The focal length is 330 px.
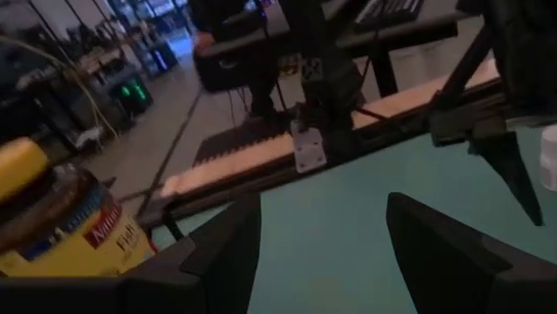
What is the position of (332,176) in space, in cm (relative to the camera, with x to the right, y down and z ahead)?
(8.5, 3.0, 51.4)

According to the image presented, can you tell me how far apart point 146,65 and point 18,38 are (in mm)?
1419

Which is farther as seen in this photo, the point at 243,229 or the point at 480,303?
the point at 243,229

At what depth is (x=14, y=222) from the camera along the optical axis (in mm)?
183

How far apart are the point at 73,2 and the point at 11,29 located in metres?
0.743

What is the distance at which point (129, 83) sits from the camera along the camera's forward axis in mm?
4478

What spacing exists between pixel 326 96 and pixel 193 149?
2.633 m

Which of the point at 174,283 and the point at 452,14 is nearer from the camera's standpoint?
the point at 174,283

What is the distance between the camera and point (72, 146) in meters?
3.870

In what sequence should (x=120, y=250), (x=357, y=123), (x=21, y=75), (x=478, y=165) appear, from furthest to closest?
(x=21, y=75) > (x=357, y=123) > (x=478, y=165) > (x=120, y=250)

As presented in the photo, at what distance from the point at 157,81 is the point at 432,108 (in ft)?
16.765

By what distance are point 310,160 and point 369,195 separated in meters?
0.132

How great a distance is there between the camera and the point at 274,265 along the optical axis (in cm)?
42.0

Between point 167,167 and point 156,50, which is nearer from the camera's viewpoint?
point 167,167

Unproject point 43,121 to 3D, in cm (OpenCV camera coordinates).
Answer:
(-264.8, -40.6, 383.6)

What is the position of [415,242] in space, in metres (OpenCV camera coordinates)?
(0.036, 0.022, 0.084)

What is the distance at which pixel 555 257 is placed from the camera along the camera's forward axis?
0.953 ft

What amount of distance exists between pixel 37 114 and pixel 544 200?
4.582m

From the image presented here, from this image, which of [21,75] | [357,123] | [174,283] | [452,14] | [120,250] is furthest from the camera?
[21,75]

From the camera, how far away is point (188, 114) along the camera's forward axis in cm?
381.7

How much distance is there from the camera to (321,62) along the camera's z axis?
0.443 metres

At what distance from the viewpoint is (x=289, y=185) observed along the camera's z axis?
1.768 ft

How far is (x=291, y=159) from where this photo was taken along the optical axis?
58.2 cm
